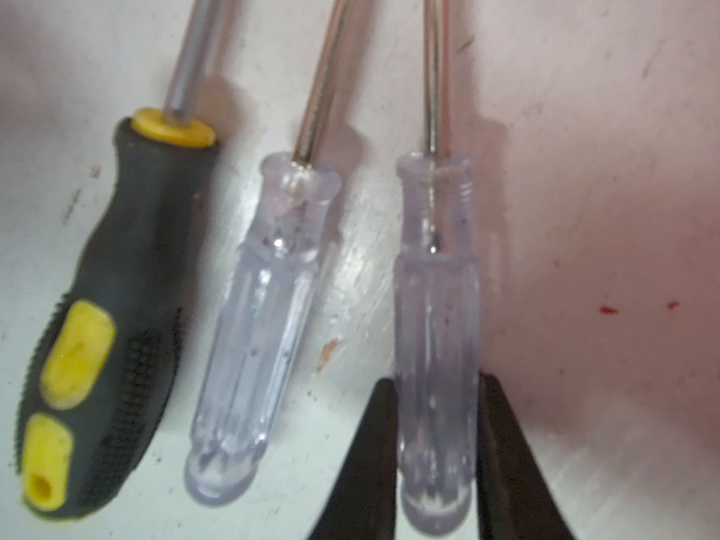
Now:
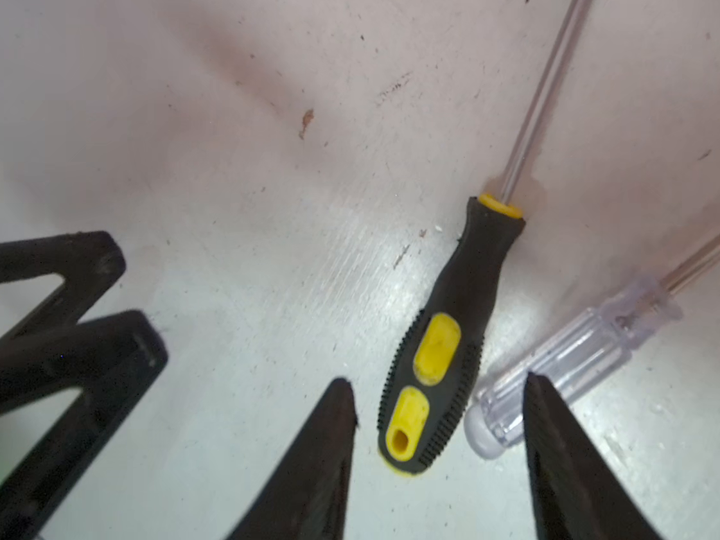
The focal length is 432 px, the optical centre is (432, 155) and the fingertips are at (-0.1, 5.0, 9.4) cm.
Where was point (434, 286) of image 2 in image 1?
[81, 261]
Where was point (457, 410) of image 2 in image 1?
[127, 429]
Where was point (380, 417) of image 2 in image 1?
[18, 456]
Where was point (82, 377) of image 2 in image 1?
out of view
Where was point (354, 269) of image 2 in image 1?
[11, 227]
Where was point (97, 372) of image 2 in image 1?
out of view
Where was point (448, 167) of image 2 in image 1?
[118, 71]
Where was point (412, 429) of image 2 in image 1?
[51, 470]
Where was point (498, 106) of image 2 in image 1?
out of view
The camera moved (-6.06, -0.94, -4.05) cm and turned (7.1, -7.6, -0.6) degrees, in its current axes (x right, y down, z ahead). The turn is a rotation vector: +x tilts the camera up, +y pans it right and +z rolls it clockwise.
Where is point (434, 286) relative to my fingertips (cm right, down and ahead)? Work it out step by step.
Match in image 1: (81, 261)
Lens distortion: small
Without the rotation = (81, 261) rotated by (-7.1, 7.6, 0.6) degrees = (156, 304)
Shift in x = 156 - 434 = -278 px
Pixels from centre = 156 - 432 = -276 px
Depth = (focal length · move right - pixels from centre · move ahead) / shift = (432 · (-6.06) - (-276) · (-4.05)) / (-278) = (-2617.92 - 1117.8) / (-278) = -3735.72 / (-278) = 13.4 cm
Right of the camera ≈ 0.1 cm
Down from the camera ≈ 3.9 cm
Offset = (right, down, depth) - fingertips = (0.1, 3.9, 13.4) - (-0.1, 5.0, 9.4) = (0.2, -1.1, 4.0) cm
Would closing now pinch that exact spot? no
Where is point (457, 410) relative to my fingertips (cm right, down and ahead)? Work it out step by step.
Match in image 1: (127, 429)
Lens distortion: small
Without the rotation = (127, 429) rotated by (-7.1, 7.6, 0.6) degrees = (181, 480)
Shift in x = 181 - 457 = -276 px
Pixels from centre = 181 - 432 = -251 px
Depth = (focal length · move right - pixels from centre · move ahead) / shift = (432 · (-6.06) - (-251) · (-4.05)) / (-276) = (-2617.92 - 1016.55) / (-276) = -3634.47 / (-276) = 13.2 cm
Right of the camera ≈ 0.8 cm
Down from the camera ≈ 7.3 cm
Offset = (right, down, depth) - fingertips = (0.8, 7.3, 13.2) - (-0.1, 5.0, 9.4) = (0.9, 2.3, 3.8) cm
Would closing now pinch that exact spot? no
